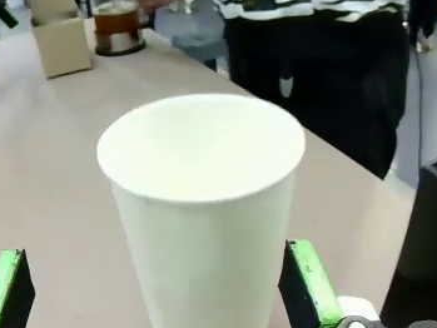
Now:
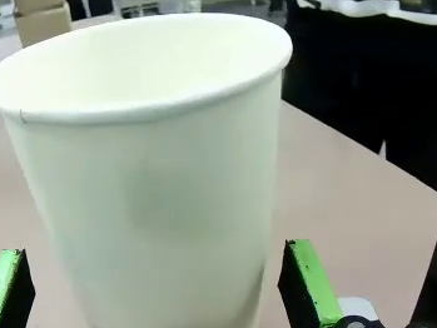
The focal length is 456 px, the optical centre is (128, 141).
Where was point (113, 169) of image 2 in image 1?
[203, 234]
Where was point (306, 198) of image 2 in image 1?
[303, 208]
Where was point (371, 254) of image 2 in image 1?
[355, 257]
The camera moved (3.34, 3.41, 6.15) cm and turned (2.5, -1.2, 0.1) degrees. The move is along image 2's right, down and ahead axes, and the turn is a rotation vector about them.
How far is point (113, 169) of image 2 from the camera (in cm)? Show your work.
Same point in image 1: (203, 234)
Lens distortion: small
Corrected for the turn = (203, 234) rotated by (-2.5, 1.2, -0.1) degrees = (214, 255)
Parallax in x = 214 - 113 = 101 px
Pixels from centre = 214 - 128 = 86 px
Depth = (focal length * move right - pixels from centre * move ahead) / parallax = (456 * 3.34 - 86 * 6.15) / 101 = (1523.04 - 528.9) / 101 = 994.14 / 101 = 9.8 cm
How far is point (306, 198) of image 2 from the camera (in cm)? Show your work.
Same point in image 1: (303, 208)
Lens distortion: too large to triangulate
Estimated depth ≈ 31.7 cm
